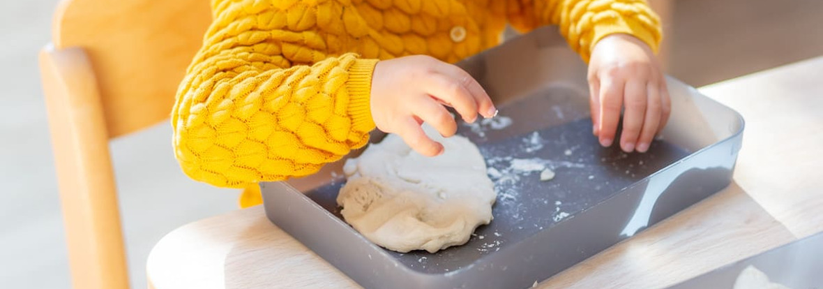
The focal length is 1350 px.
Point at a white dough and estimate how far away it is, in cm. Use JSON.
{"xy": [418, 193], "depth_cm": 112.8}
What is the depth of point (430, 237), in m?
1.054
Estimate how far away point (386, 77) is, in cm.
108.6
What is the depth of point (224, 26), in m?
1.192
